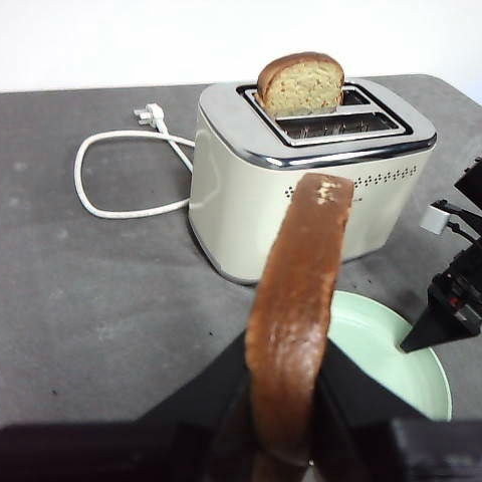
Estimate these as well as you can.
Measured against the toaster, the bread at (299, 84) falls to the left in the image.
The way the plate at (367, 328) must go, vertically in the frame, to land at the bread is up.
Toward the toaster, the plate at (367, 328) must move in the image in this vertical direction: up.
